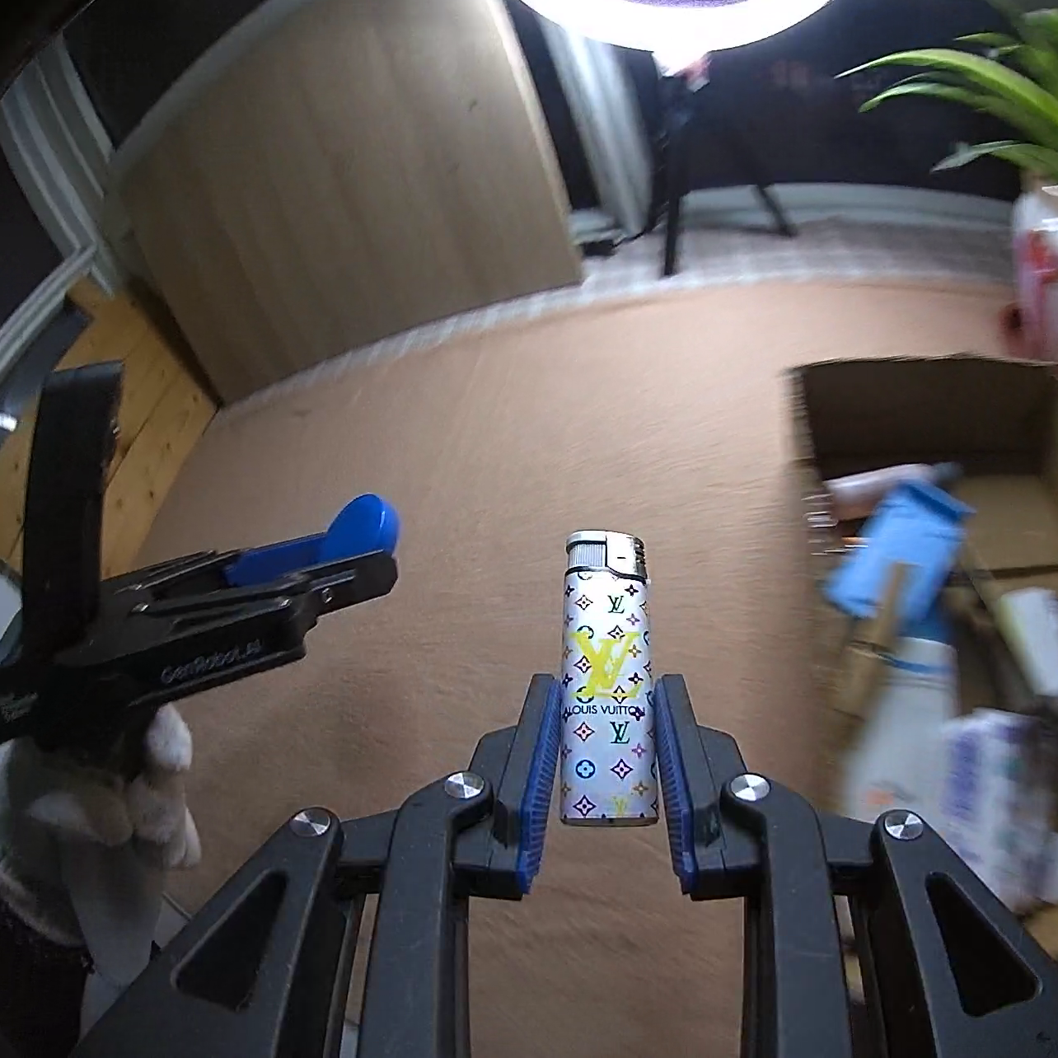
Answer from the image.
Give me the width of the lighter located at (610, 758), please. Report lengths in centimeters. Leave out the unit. 2.1
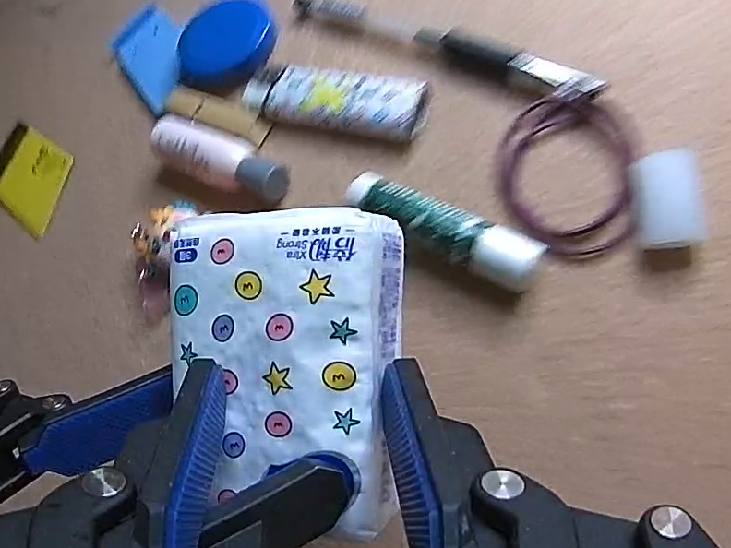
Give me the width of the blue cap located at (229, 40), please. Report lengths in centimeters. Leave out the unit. 5.0
